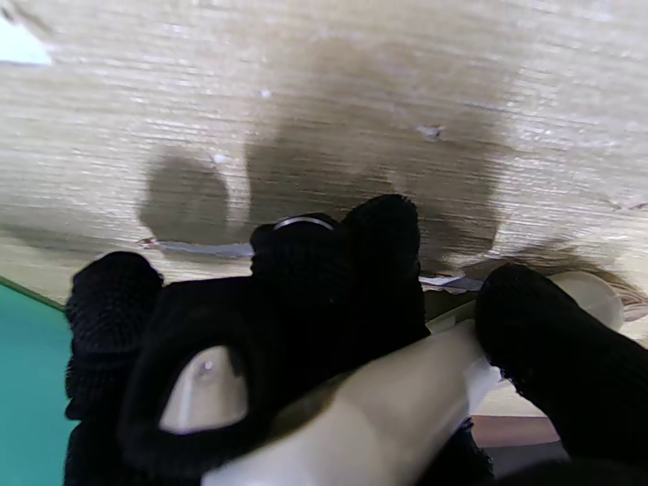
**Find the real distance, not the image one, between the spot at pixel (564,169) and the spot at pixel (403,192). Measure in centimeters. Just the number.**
3.6

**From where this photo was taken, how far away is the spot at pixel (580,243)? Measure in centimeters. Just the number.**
11.1

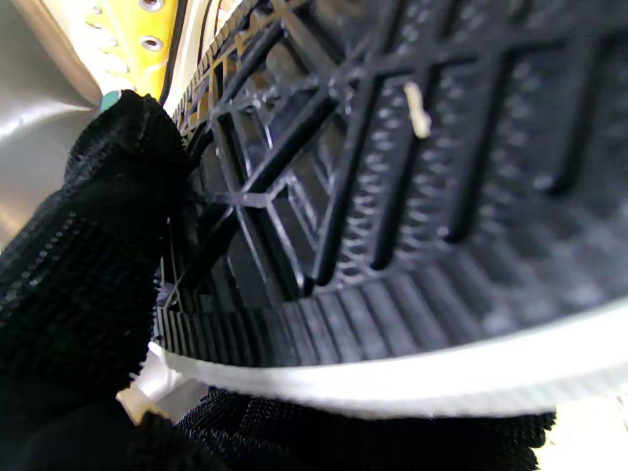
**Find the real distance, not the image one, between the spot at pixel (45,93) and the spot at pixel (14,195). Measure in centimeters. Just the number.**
14.9

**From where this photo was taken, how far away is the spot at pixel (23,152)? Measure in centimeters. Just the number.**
43.2

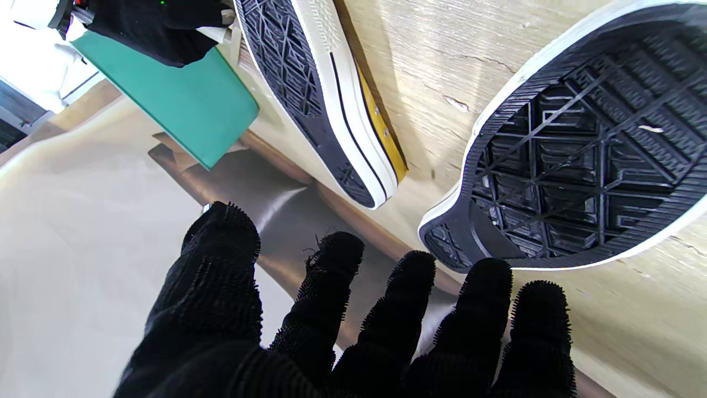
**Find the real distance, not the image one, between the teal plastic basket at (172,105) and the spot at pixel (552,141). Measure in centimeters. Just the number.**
48.9

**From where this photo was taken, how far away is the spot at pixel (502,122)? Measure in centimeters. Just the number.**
13.1

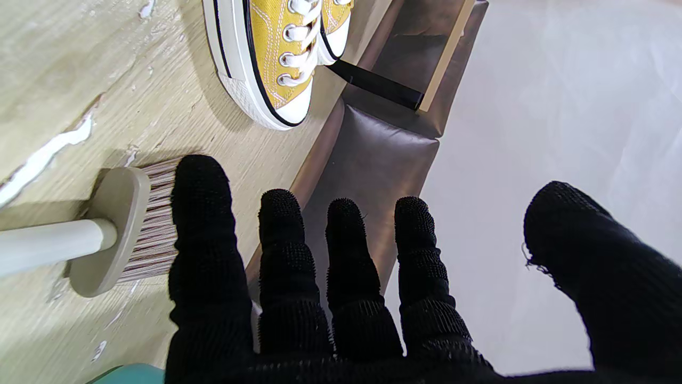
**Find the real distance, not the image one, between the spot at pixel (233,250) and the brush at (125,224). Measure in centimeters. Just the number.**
11.5

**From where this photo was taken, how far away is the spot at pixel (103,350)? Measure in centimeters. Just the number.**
22.0

